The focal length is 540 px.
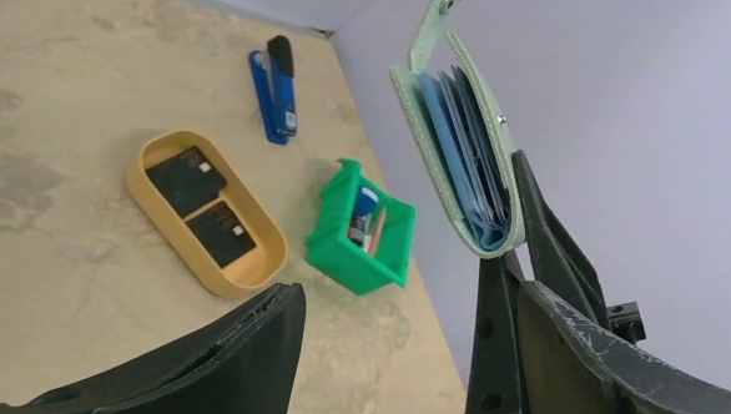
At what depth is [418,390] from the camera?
0.754 m

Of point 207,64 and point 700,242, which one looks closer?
point 700,242

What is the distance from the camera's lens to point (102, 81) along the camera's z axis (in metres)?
0.619

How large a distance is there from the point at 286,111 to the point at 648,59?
48.5cm

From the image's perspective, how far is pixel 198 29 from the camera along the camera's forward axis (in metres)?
0.756

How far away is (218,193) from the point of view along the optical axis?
2.102 feet

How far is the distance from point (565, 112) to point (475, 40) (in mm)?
191

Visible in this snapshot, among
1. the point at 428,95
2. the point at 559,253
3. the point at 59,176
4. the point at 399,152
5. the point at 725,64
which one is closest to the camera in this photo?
the point at 428,95

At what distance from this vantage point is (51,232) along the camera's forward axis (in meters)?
0.518

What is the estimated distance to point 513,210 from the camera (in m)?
0.175

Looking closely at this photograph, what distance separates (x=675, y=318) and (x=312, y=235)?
48.0 centimetres

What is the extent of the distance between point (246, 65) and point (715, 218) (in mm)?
660

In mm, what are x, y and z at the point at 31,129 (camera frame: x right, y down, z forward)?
(-310, -73, 546)

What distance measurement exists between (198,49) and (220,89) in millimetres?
61

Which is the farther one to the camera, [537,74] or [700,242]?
[537,74]

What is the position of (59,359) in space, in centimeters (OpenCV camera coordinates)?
(-25.1, 12.7, 47.9)

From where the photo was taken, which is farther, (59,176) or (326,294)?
(326,294)

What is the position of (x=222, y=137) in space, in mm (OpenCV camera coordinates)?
(-176, -87, 703)

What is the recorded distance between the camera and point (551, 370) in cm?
10.3

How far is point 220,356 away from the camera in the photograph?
9.4 cm

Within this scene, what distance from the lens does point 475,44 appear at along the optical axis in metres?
0.815

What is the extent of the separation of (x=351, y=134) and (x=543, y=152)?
31.8 cm

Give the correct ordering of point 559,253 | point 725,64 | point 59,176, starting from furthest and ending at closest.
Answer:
point 725,64, point 59,176, point 559,253
